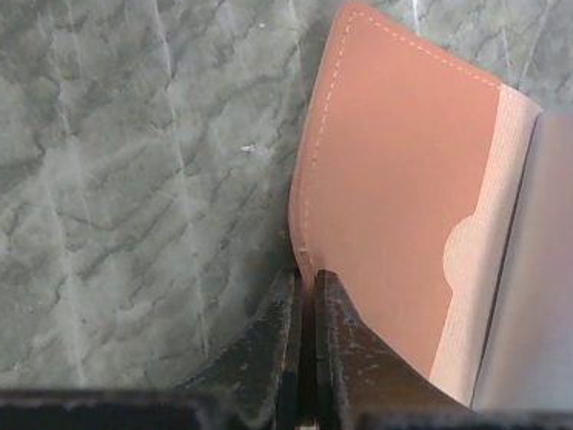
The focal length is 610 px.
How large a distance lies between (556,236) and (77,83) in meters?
0.128

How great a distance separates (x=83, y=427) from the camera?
33mm

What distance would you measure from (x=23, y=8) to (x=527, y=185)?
0.138m

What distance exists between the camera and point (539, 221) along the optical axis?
16.7 centimetres

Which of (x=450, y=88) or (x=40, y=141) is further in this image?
(x=450, y=88)

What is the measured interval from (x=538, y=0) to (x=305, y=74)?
0.091m

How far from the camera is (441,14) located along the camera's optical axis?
0.174 metres

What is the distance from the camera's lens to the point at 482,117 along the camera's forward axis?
0.173 metres

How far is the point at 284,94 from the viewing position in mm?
153

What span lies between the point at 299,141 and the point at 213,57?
0.030 metres

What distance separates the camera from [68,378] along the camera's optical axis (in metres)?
0.133

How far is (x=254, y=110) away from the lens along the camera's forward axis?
0.150 meters

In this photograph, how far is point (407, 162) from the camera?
162mm

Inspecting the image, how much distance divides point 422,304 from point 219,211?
6.3 centimetres

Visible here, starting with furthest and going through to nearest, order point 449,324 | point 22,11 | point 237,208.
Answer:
point 449,324 → point 237,208 → point 22,11

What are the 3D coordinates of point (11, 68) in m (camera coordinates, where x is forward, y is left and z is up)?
(0.127, 0.057, 0.030)

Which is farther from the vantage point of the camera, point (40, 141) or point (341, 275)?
point (341, 275)

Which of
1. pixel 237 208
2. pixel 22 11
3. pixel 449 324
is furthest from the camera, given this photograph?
pixel 449 324

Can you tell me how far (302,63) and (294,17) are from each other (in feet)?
0.039

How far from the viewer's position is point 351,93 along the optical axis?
6.06 inches

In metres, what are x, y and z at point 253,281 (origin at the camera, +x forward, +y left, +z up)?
(0.150, 0.008, -0.016)

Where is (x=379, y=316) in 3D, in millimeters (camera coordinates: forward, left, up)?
(161, -25, -27)
